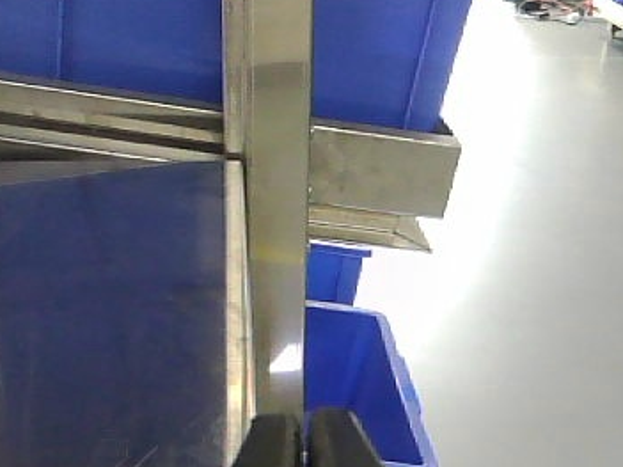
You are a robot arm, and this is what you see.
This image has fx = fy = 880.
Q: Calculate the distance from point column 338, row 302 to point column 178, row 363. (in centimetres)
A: 94.9 centimetres.
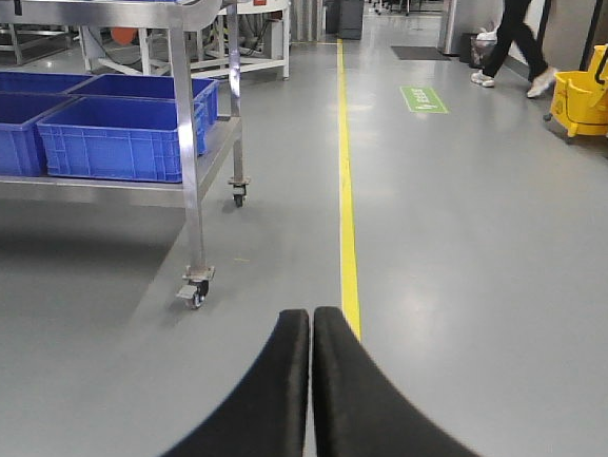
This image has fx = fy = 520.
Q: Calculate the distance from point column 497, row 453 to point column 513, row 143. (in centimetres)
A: 233.8 centimetres.
